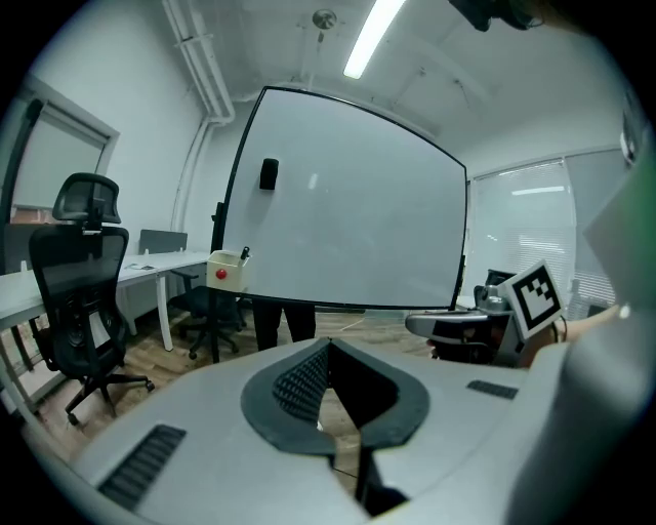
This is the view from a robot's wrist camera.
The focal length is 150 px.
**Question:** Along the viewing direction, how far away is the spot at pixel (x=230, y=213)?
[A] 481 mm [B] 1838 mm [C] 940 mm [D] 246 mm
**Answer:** A

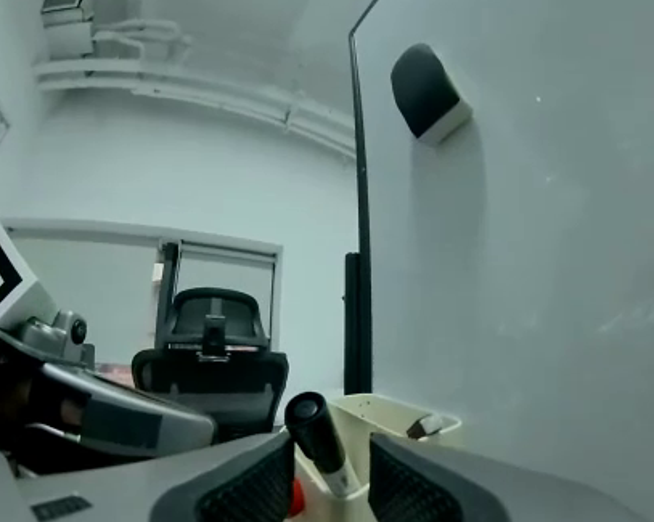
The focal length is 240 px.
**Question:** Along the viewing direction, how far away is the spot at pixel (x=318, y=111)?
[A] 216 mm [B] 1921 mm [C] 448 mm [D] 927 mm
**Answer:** B

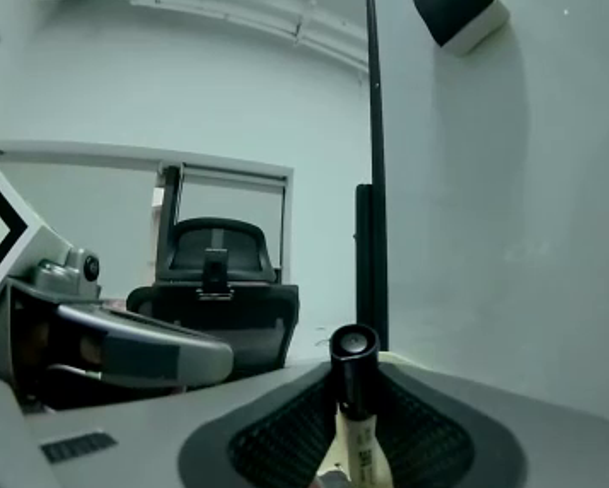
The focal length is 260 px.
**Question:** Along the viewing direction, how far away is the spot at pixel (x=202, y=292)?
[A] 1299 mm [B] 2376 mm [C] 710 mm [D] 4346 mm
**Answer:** C

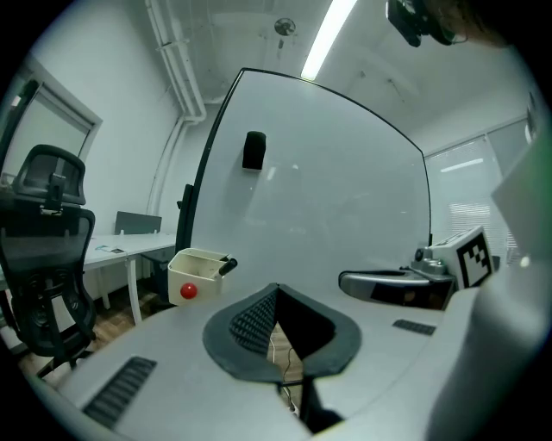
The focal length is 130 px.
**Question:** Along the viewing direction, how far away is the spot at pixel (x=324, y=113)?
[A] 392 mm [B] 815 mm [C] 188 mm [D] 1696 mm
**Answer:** A

